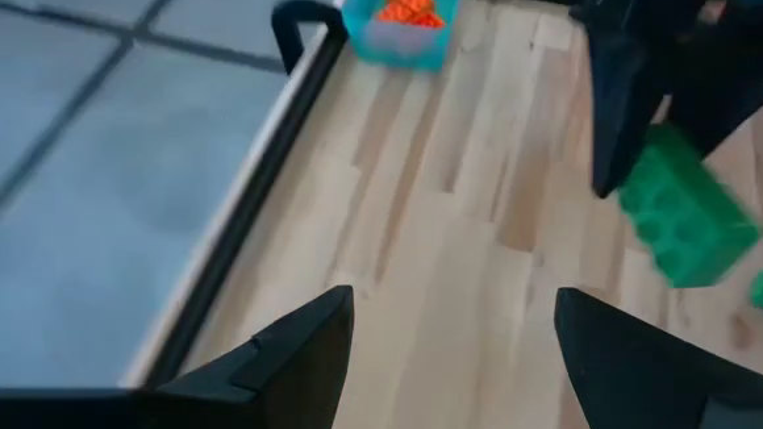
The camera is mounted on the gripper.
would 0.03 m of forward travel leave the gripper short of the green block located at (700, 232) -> Yes.
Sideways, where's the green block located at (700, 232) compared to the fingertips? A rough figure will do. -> Right: 10 cm.
